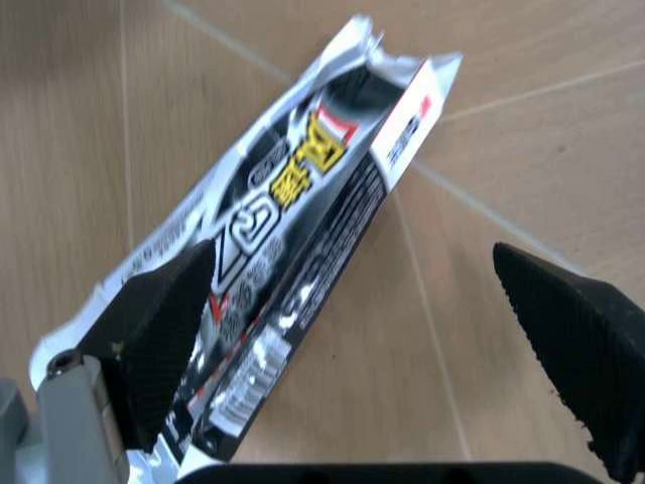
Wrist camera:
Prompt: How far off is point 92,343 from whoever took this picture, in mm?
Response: 74 mm

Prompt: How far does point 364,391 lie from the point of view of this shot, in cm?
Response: 14.4 cm

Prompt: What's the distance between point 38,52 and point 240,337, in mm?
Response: 190 mm

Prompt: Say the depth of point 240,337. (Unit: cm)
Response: 13.0 cm

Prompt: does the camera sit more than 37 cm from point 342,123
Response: nope

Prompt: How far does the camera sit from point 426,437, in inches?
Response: 5.5 in

